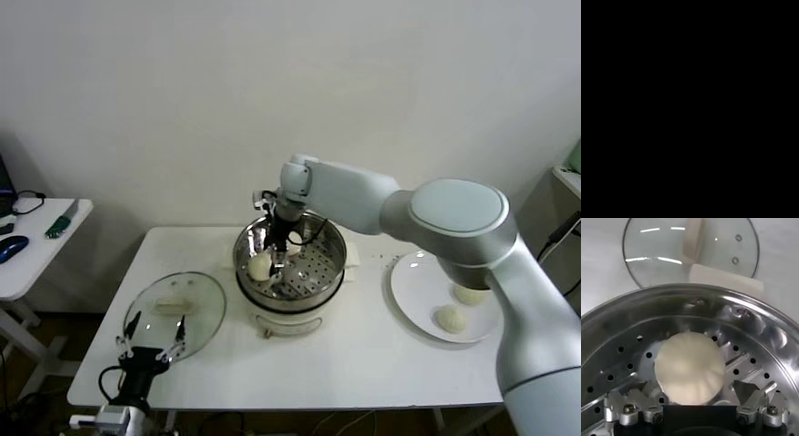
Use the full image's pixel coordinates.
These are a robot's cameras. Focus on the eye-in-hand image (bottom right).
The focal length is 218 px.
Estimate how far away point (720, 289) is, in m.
0.208
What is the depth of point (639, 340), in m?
0.261
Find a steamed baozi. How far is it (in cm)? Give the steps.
Position in the image: (688, 366)
Endpoints: (653, 363), (724, 373)
Span in the image = sqrt((724 - 653)^2 + (373 - 363)^2) = 72 px
Actual span ≈ 7.6 cm
Depth = focal length * actual span / span in the image = 218 * 7.6 / 72 = 23.0 cm
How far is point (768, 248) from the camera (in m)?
0.467
